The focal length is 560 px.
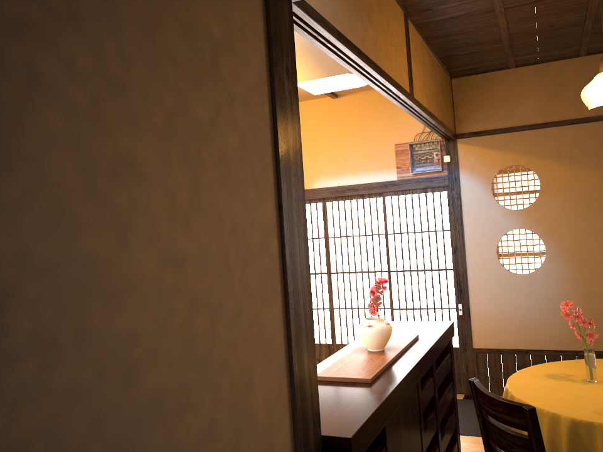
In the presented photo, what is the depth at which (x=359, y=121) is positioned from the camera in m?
5.74

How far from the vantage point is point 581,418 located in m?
2.63

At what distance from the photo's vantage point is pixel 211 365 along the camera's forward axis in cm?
133

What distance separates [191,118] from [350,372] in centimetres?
165

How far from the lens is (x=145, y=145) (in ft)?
3.80

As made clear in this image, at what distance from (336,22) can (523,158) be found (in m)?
3.37

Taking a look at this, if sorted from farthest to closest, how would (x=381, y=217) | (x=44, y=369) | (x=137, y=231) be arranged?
(x=381, y=217)
(x=137, y=231)
(x=44, y=369)

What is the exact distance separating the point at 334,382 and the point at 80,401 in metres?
1.68

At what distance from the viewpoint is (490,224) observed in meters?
5.24

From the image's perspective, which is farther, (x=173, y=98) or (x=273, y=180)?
(x=273, y=180)

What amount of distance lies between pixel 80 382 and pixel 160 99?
0.61m

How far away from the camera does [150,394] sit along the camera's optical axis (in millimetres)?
1128

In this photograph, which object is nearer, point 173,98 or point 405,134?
point 173,98

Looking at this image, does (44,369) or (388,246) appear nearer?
(44,369)

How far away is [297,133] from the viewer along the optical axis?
185 centimetres

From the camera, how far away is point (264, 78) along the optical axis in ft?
5.54

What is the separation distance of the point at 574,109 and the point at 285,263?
4.22m

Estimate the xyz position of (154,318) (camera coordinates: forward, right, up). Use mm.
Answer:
(1151, -304, -190)

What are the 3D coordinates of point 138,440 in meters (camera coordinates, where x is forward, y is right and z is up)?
(1.09, -0.32, -0.42)

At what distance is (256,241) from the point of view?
158 centimetres

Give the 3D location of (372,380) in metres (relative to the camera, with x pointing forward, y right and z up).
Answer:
(2.47, 0.31, -0.68)

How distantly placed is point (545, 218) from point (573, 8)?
1948 mm

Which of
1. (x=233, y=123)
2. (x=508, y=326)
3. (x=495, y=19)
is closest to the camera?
(x=233, y=123)
